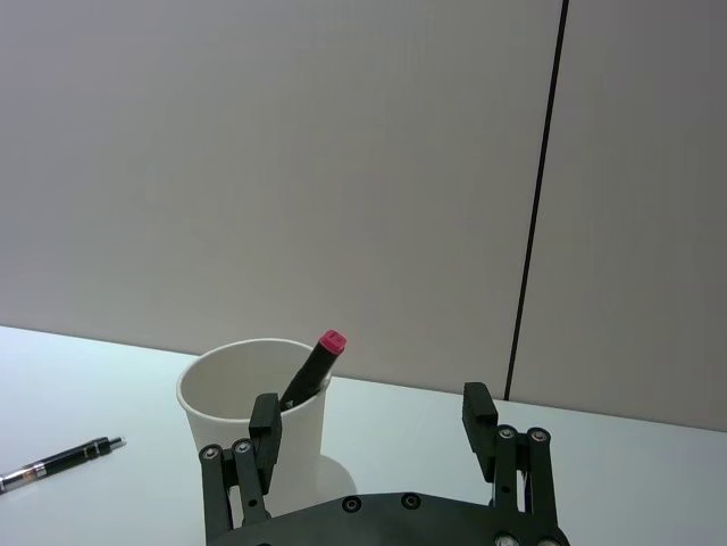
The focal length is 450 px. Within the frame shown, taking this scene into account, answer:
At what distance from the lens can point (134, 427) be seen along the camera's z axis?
396 mm

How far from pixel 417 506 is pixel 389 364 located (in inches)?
13.81

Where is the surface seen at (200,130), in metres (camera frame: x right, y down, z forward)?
(-0.148, -0.132, 0.410)

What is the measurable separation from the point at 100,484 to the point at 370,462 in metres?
0.209

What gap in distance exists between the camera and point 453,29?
333 mm

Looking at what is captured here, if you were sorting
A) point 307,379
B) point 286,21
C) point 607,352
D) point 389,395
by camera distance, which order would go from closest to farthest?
point 307,379 → point 286,21 → point 607,352 → point 389,395

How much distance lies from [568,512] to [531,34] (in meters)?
0.345

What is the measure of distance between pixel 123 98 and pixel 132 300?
216 mm

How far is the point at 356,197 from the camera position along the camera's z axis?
39.8 centimetres

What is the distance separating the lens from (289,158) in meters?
0.400

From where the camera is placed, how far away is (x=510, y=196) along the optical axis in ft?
1.200

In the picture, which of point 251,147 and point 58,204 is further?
point 58,204

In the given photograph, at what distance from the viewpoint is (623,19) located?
30.6 cm

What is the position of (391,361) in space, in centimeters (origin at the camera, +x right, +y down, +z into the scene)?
(3.0, 8.8, 44.9)

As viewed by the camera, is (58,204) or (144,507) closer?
(144,507)

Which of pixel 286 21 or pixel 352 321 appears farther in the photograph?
pixel 352 321

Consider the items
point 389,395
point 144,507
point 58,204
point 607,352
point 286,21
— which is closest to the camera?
point 144,507

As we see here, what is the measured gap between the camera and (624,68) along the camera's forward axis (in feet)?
1.035

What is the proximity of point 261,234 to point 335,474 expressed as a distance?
226 millimetres

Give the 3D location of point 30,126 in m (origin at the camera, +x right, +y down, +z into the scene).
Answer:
(-0.337, -0.149, 0.451)

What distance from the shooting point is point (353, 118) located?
0.374 metres

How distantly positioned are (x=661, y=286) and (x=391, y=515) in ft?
1.166

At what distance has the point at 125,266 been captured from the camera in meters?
0.487
